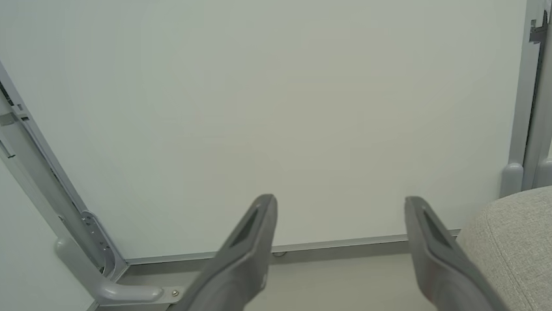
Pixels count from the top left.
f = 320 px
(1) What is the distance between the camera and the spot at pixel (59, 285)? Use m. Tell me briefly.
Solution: The camera is separated from the spot at pixel (59, 285) by 0.692 m.
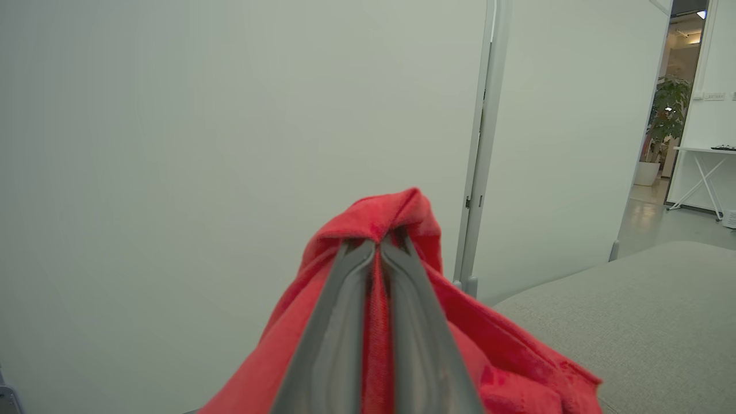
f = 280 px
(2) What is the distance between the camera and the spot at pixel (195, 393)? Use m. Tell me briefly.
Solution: The camera is separated from the spot at pixel (195, 393) by 0.562 m.
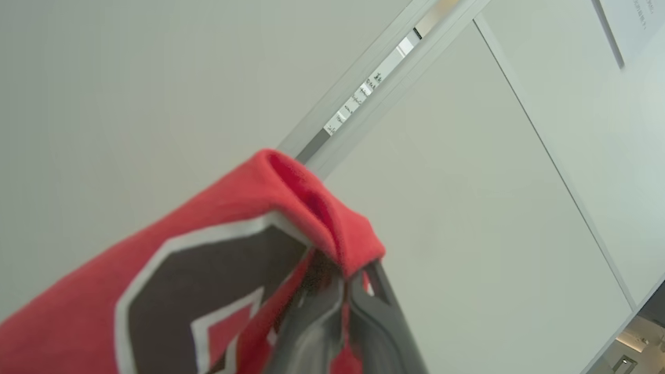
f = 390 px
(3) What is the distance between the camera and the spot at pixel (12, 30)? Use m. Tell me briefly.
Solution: The camera is separated from the spot at pixel (12, 30) by 0.420 m.
